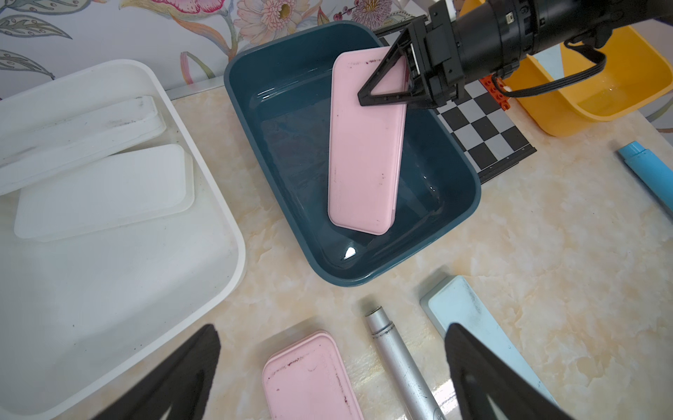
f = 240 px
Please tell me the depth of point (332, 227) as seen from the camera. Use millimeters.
About 342 millimetres
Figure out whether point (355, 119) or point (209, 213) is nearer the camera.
Point (355, 119)
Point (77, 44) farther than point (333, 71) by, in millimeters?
About 56 millimetres
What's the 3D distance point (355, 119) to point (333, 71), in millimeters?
About 56 millimetres
